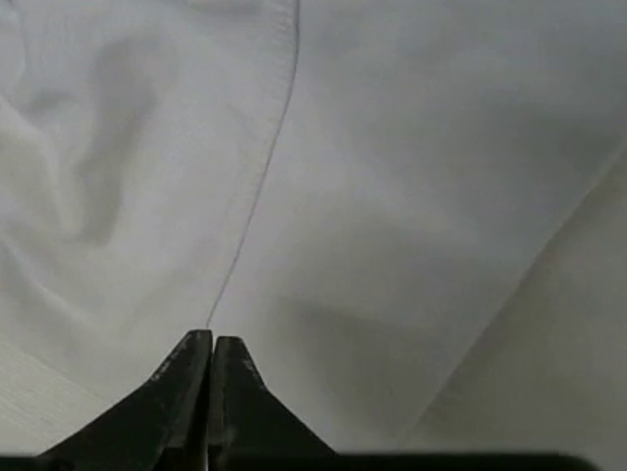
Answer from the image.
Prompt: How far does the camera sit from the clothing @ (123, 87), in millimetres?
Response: Its depth is about 184 millimetres.

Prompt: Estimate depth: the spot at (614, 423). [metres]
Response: Somewhere near 0.173 metres.

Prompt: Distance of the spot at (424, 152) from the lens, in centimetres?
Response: That's 16.8 centimetres.

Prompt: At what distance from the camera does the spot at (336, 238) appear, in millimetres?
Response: Approximately 184 millimetres.

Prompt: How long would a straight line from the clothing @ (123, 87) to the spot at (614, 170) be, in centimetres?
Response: approx 12.8 centimetres

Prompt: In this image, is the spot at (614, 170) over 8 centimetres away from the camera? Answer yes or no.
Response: Yes

